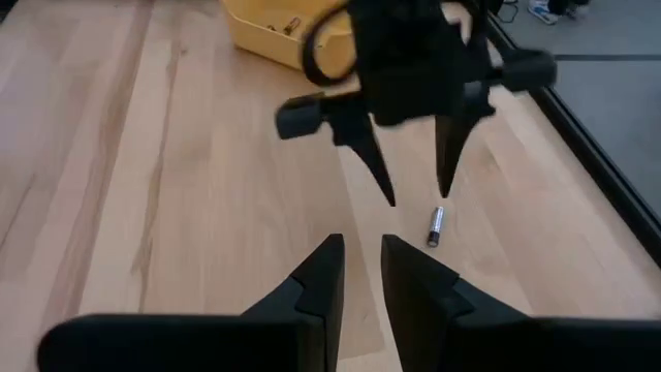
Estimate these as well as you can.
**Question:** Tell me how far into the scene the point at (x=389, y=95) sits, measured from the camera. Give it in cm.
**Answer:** 17.8cm.

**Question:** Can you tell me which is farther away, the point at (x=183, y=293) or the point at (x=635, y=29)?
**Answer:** The point at (x=635, y=29).

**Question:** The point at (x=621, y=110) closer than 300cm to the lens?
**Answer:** Yes.

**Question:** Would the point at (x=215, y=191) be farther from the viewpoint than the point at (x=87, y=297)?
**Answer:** Yes.

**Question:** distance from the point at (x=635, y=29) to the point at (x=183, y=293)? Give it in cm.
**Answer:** 339.0cm.

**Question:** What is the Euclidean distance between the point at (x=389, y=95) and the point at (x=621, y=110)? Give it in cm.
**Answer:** 234.5cm.

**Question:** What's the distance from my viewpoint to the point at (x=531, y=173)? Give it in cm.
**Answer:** 38.8cm.

